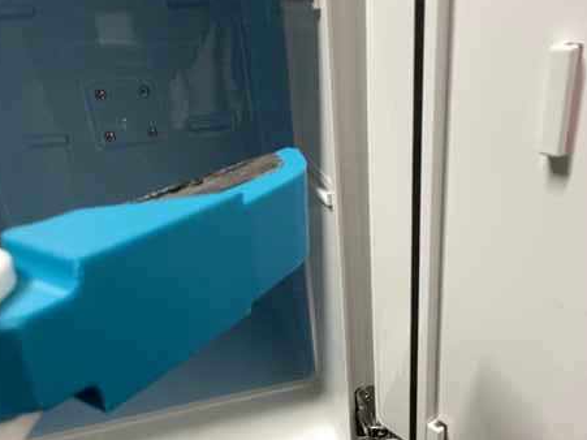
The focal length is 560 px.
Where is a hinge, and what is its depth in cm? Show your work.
Location: (367, 425)
Edges: (358, 389), (374, 438)
Size in pixels = sqrt((374 - 358)**2 + (438 - 389)**2) = 52 px
Actual size ~ 2.8 cm
Distance from the camera = focal length * actual size / size in pixels = 560 * 2.8 / 52 = 30.2 cm
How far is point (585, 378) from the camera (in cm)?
20.6
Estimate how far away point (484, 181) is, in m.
0.213
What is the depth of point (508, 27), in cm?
18.7
